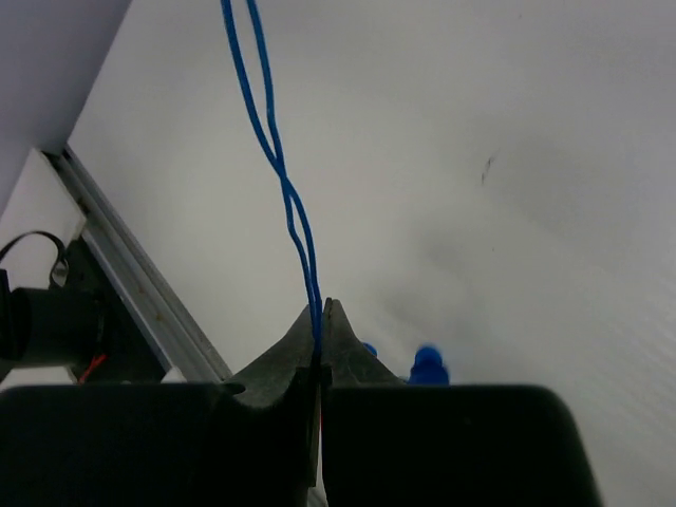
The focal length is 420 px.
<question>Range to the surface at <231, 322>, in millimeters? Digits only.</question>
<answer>272</answer>
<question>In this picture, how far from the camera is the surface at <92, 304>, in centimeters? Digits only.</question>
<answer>34.4</answer>
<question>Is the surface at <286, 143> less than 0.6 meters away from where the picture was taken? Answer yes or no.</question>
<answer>yes</answer>
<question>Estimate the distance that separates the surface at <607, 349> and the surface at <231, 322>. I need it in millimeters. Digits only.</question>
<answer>208</answer>
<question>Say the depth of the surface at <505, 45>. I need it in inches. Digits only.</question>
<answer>7.8</answer>
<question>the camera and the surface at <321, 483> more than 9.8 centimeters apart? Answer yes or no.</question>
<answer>no</answer>
